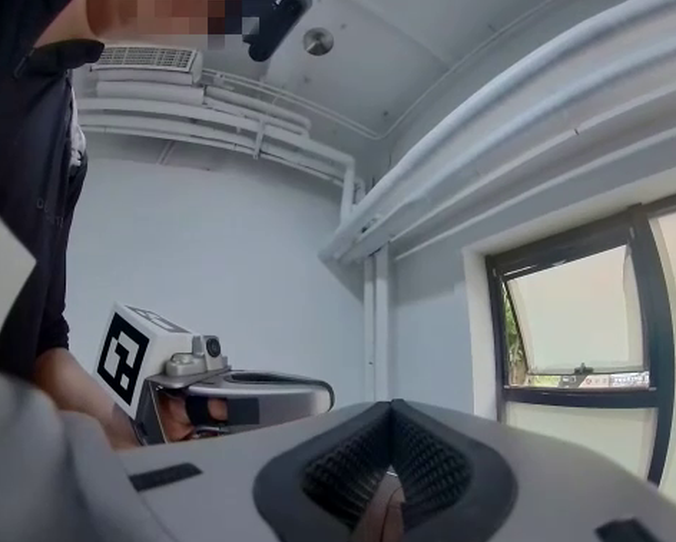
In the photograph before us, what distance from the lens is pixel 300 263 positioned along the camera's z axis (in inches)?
78.82

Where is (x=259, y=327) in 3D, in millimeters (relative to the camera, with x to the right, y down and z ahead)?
(-637, 439, 1716)

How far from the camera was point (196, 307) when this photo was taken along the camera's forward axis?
5.224 ft

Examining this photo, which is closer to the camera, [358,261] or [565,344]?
[565,344]

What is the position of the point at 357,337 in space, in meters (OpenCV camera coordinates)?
(0.170, 0.629, 1.988)

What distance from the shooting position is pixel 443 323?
1.247 metres

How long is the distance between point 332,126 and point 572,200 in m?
2.254

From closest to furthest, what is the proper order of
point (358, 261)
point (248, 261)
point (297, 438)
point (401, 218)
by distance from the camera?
1. point (297, 438)
2. point (401, 218)
3. point (248, 261)
4. point (358, 261)

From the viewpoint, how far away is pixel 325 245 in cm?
191.3

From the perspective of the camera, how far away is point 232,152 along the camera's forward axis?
2.038m

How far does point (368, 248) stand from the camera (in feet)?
5.721

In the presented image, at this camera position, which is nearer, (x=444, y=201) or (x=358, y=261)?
(x=444, y=201)

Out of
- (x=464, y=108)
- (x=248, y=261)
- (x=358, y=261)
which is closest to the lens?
(x=464, y=108)

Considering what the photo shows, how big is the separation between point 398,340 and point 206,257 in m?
1.704

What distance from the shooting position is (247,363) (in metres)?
1.604

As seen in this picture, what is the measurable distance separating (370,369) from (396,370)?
238 mm

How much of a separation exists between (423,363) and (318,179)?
6.787 feet

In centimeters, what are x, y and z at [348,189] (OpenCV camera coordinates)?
(7.4, -67.1, 177.8)

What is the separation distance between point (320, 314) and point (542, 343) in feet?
5.823

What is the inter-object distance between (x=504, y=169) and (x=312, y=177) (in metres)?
1.886

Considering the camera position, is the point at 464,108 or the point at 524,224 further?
the point at 524,224

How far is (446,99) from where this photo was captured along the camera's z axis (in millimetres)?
1381

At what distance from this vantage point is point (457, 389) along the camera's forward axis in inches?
40.46
